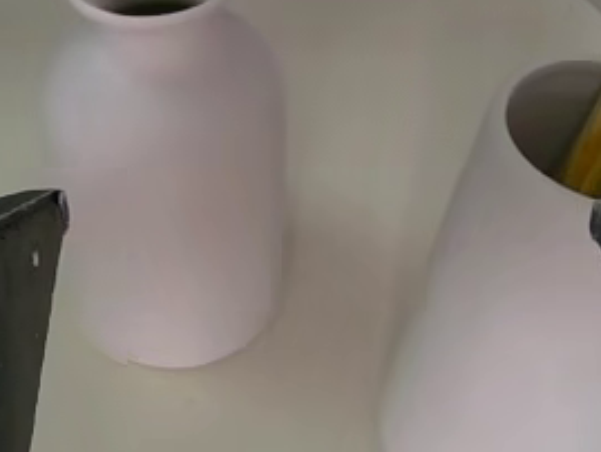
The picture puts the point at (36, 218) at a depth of 9.4 centimeters.
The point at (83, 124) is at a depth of 24.9 centimeters.
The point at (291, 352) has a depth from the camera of 32.8 centimeters.
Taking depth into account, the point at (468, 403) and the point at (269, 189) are 8.8 centimeters apart.
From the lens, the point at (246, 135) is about 25.9 centimeters away.
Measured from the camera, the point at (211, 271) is 28.6 centimeters away.
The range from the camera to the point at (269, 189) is 28.1 centimeters.
